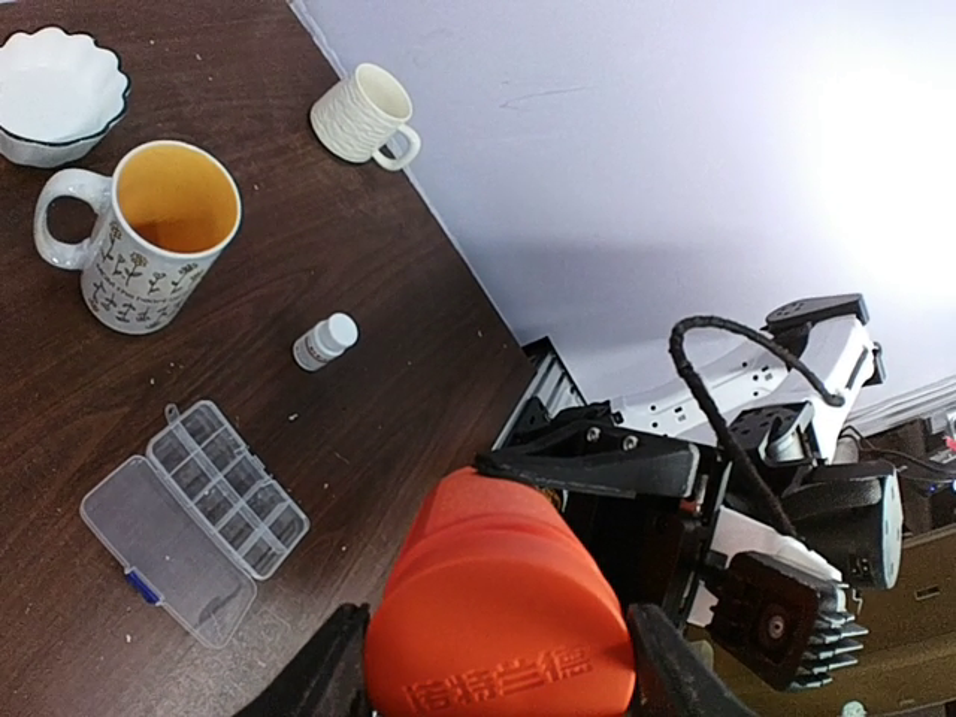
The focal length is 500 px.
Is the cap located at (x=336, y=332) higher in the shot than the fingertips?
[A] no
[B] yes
B
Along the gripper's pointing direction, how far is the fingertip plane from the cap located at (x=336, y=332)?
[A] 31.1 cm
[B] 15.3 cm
A
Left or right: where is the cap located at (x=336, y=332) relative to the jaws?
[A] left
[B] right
A
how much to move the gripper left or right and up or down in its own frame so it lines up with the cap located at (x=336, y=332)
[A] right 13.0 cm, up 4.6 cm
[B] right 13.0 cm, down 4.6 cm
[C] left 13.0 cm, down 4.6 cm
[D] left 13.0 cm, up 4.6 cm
C
